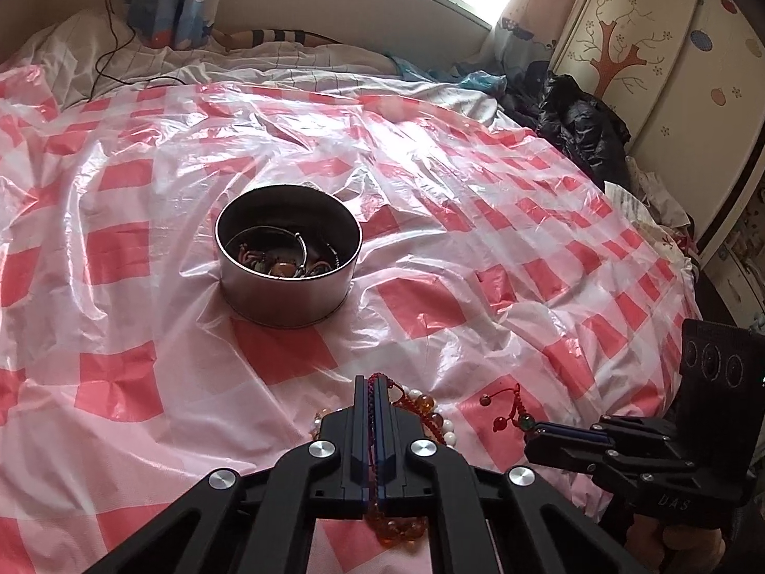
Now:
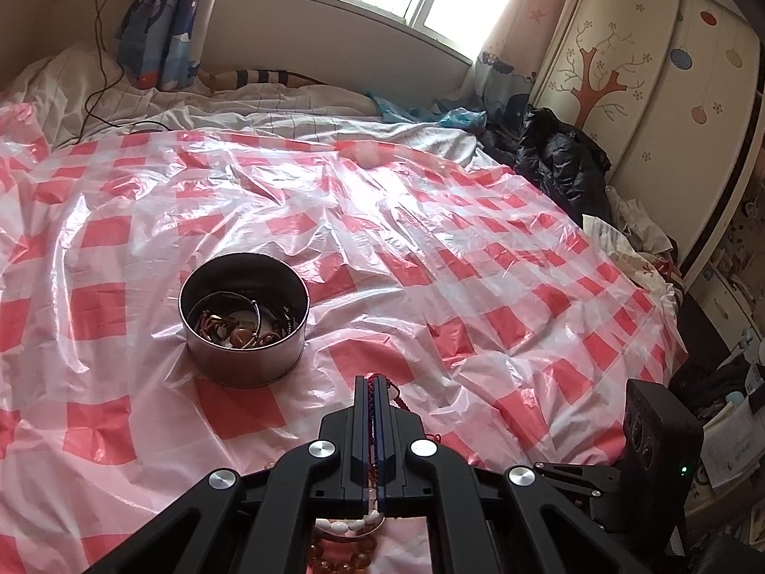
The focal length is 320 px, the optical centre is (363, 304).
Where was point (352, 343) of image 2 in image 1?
[401, 282]
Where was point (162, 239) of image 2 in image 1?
[188, 179]
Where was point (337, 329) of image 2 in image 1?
[383, 268]
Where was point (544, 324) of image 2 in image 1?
[578, 280]
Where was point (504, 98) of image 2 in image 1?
[524, 64]
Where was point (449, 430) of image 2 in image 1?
[506, 373]
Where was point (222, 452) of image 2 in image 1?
[268, 398]
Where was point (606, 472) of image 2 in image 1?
[659, 423]
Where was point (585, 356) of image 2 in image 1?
[618, 314]
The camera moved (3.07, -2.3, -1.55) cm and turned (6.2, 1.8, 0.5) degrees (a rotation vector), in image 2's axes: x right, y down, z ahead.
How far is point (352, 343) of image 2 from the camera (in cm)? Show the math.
Same point in image 1: (401, 282)
Lens distortion: small
Corrected for the turn = (401, 282) rotated by (-6.2, -1.8, -0.5) degrees = (391, 316)
Shift in x = 391 − 352 = 39 px
Pixels from centre = 391 − 363 = 28 px
Depth = (focal length × move right − pixels from centre × move ahead) / shift = (320 × 3.07 − 28 × (-1.55)) / 39 = (982.4 − (-43.4)) / 39 = 1025.8 / 39 = 26.3 cm
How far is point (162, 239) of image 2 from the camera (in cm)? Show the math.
Same point in image 1: (188, 179)
Lens distortion: too large to triangulate
Depth ≈ 27.5 cm
